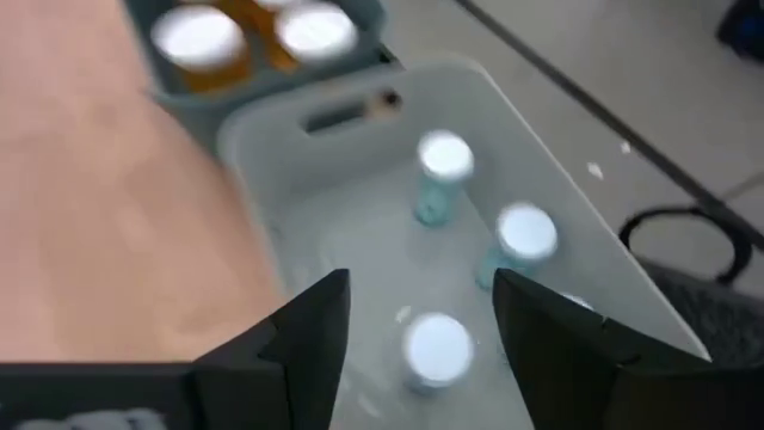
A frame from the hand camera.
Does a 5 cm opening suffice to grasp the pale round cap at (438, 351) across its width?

Yes

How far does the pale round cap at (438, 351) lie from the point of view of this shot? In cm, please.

The camera is 15.2 cm from the pale round cap at (438, 351).

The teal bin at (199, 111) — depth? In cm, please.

Close to 19.3 cm.

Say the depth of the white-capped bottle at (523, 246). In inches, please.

Roughly 6.8 in from the viewpoint.

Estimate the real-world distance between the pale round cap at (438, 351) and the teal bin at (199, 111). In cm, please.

Roughly 16.1 cm.

